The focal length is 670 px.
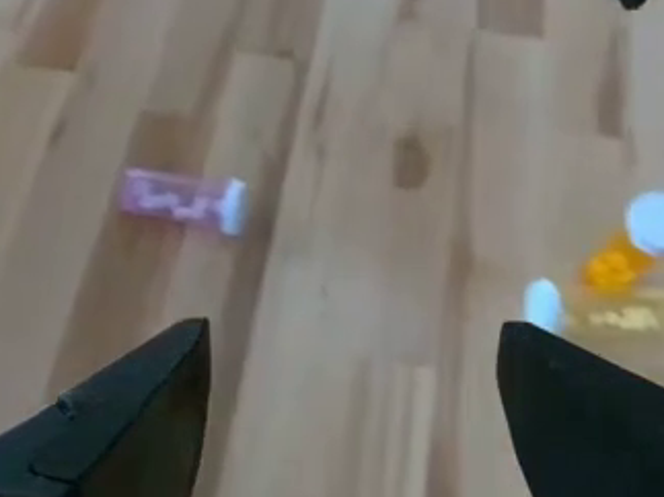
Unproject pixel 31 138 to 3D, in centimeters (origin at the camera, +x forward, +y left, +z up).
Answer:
(35.7, 16.5, 6.0)

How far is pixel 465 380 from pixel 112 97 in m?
0.244

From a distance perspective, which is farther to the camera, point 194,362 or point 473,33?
point 473,33

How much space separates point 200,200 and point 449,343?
0.470 ft

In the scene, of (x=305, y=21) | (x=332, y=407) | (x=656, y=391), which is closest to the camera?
(x=656, y=391)

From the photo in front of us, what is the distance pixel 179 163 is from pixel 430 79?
150 mm

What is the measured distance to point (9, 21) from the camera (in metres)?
0.390

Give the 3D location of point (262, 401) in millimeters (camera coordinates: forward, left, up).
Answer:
(307, 33, -70)

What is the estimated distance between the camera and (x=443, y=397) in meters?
0.311

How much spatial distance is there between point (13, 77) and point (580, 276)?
329 mm

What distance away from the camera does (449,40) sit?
0.396m

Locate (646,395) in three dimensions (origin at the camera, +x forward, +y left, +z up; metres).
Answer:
(0.081, -0.037, -0.017)

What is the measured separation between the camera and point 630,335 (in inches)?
12.80

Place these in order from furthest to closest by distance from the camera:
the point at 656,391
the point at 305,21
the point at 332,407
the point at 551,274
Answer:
1. the point at 305,21
2. the point at 551,274
3. the point at 332,407
4. the point at 656,391

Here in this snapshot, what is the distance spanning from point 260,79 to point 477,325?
0.183 meters

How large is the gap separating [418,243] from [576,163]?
0.332 ft

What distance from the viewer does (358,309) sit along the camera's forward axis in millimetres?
326

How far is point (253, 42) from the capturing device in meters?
0.390

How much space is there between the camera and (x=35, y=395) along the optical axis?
30.3cm

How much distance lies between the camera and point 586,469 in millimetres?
83

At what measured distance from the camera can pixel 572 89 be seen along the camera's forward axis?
0.384 meters

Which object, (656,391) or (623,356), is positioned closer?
(656,391)
